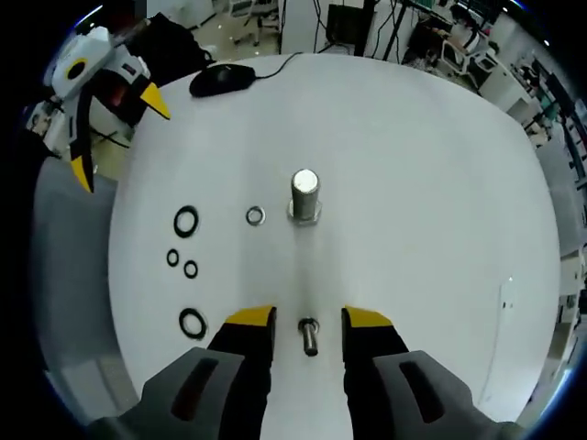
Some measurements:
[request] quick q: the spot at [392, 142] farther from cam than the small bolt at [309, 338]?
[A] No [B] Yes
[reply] B
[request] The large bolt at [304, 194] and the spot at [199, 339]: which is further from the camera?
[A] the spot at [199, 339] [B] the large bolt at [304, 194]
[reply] A
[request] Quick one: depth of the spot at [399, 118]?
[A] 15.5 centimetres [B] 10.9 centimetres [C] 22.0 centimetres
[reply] C
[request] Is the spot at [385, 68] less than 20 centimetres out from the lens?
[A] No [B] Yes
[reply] A
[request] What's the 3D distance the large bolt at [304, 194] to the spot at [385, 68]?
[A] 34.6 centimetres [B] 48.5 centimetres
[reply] A
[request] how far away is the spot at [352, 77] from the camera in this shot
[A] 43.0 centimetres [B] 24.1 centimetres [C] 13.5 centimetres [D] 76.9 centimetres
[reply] B
